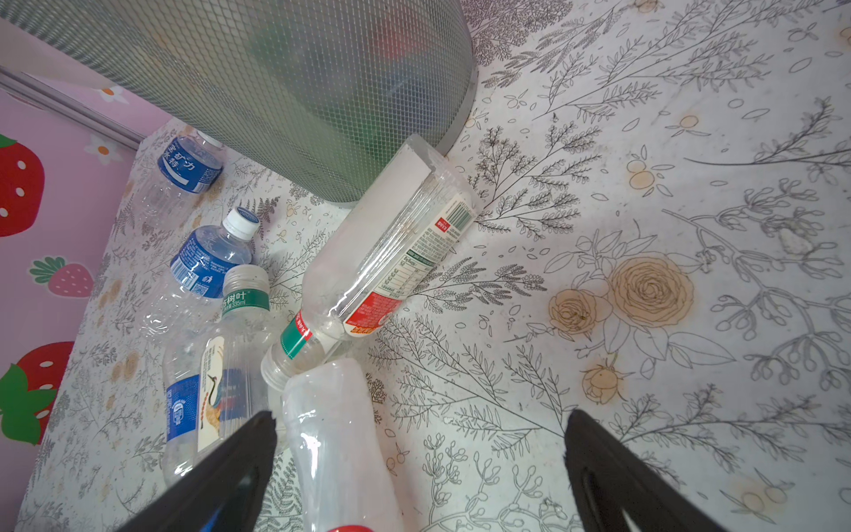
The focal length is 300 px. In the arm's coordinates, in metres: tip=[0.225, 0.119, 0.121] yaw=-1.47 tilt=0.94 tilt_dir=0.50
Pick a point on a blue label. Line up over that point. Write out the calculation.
Blue label: pixel (181, 394)
Going straight down, the gripper lands at: (501, 407)
Error right in the picture ≈ -0.259 m
Error up in the picture ≈ 0.007 m
Picture right, in the arm's axes = (cos(yaw), sin(yaw)) = (cos(-1.47), sin(-1.47)) = (0.101, -0.995)
Picture up, in the arm's axes = (-sin(yaw), cos(yaw)) = (0.995, 0.101)
Move = error right * picture right + error up * picture up = -0.259 * (0.101, -0.995) + 0.007 * (0.995, 0.101) = (-0.019, 0.258) m
Goal = tip + move = (0.225, 0.119) + (-0.019, 0.258) = (0.206, 0.377) m
Distance to move = sqrt((-0.019)^2 + 0.258^2) = 0.259 m
Lined up before the move (within 0.02 m)? 0.259 >= 0.02, so no
